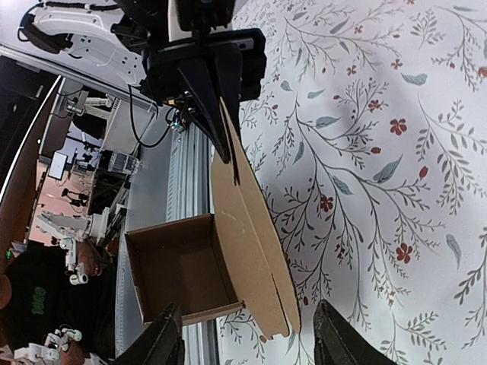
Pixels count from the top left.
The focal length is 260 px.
Query: how far sideways is the box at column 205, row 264 from the tool tip
Tell me briefly.
Result: Roughly 4.9cm left.
Query: I'd like the distance from the camera to the box. Tell me briefly.
Result: 30.9cm from the camera.
